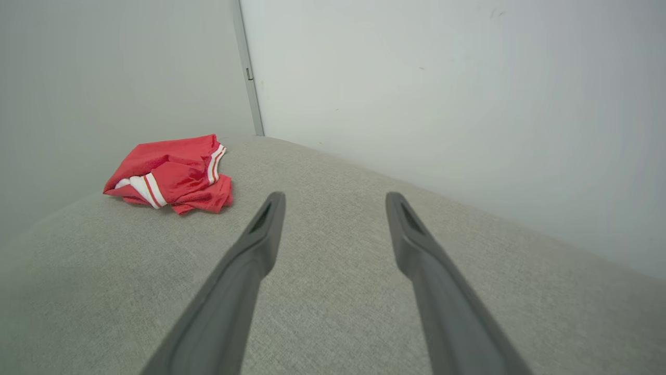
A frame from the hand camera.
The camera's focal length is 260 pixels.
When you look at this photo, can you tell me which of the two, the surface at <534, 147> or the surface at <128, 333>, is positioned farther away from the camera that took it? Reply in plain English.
Of the surface at <534, 147> and the surface at <128, 333>, the more distant from the viewpoint is the surface at <534, 147>.

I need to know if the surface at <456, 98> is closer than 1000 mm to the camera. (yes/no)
Yes.

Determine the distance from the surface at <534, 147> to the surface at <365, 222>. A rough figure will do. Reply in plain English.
In the real scene, the surface at <534, 147> and the surface at <365, 222> are separated by 323 mm, point to point.

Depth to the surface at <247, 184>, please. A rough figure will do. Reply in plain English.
The surface at <247, 184> has a depth from the camera of 412 mm.

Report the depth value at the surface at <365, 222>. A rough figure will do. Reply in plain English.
The surface at <365, 222> has a depth from the camera of 329 mm.

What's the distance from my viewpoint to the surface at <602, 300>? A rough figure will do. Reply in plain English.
The surface at <602, 300> appears at a camera distance of 234 mm.

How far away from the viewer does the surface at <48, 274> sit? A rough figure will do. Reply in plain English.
Looking through the camera, the surface at <48, 274> is about 276 mm away.

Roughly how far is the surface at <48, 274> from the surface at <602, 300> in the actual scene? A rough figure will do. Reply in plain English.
The distance from the surface at <48, 274> to the surface at <602, 300> is 596 mm.

